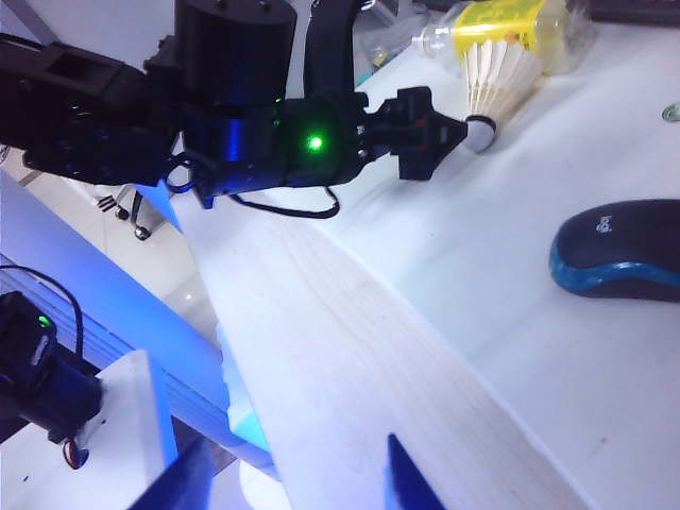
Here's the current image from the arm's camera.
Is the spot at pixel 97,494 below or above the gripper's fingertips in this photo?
below
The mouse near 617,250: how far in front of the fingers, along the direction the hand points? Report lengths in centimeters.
15.7 cm
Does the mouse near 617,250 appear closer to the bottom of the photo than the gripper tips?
no
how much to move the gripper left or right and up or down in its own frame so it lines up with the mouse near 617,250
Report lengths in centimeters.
14.7 cm to the right and 4.9 cm down
